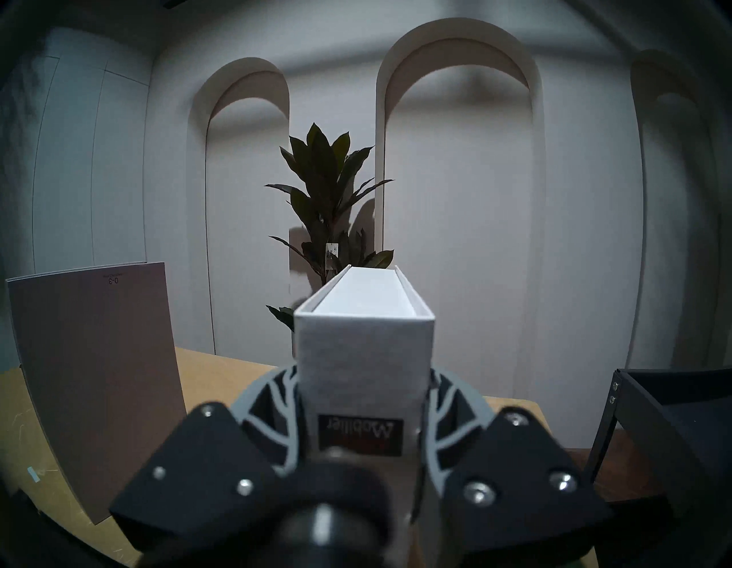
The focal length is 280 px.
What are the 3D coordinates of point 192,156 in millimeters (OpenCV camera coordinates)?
(-1150, -872, 1735)

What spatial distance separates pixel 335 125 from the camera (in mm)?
1385

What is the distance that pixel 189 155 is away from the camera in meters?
1.703

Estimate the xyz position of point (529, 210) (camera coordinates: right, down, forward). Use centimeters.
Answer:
(86.1, -38.6, 136.3)

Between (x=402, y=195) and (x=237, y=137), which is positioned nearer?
(x=402, y=195)

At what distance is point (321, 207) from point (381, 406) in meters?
1.216

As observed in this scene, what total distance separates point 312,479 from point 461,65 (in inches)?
73.52

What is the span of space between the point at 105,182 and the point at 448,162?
2120 millimetres

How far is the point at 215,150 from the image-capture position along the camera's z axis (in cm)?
182.3

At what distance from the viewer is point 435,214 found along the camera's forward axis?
150.2 cm

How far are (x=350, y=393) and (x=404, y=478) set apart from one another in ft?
0.124

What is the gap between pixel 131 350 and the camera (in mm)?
265

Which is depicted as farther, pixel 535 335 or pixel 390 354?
pixel 535 335

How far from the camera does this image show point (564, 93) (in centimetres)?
107.0

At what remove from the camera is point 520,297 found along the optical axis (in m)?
1.432

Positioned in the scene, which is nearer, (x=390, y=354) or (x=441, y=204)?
(x=390, y=354)

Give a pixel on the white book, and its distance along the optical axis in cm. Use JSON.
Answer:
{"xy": [362, 357], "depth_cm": 8.6}

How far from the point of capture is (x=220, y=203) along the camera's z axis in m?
1.863
